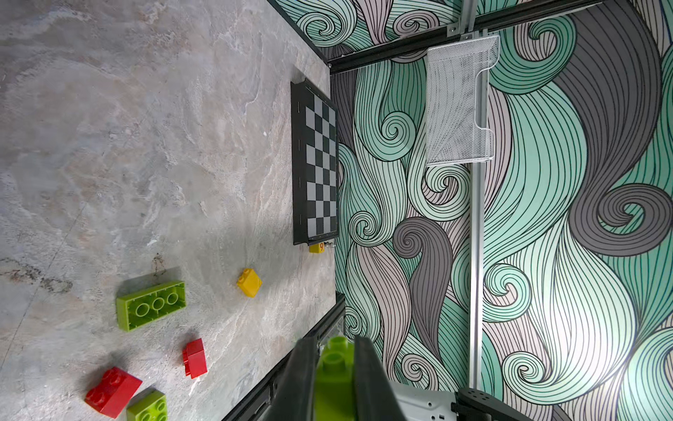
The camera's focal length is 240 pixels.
### The surface at (212, 284) and the surface at (587, 372): which is further from the camera? Use a full sentence.
In terms of distance to the camera, between the surface at (212, 284) and the surface at (587, 372) the larger belongs to the surface at (587, 372).

### The surface at (97, 171) and the surface at (525, 150): which is further from the camera? Use a full sentence.
In terms of distance to the camera, between the surface at (97, 171) and the surface at (525, 150) the larger belongs to the surface at (525, 150).

### Give an estimate of the distance between the surface at (212, 284) and the surface at (97, 171). Use a full sentence.
The Euclidean distance from the surface at (212, 284) to the surface at (97, 171) measures 197 mm.

### distance camera the surface at (85, 41)
Use a full sentence.
Judging by eye, the surface at (85, 41) is 235 mm from the camera.

### How far is the surface at (146, 295) to the surface at (85, 41)? Use a full sentence.
From the surface at (146, 295) to the surface at (85, 41) it is 251 mm.

### I'm wondering how far the surface at (135, 257) is from the surface at (587, 372). Use a full sentence.
Measured point to point, the surface at (587, 372) and the surface at (135, 257) are 986 mm apart.

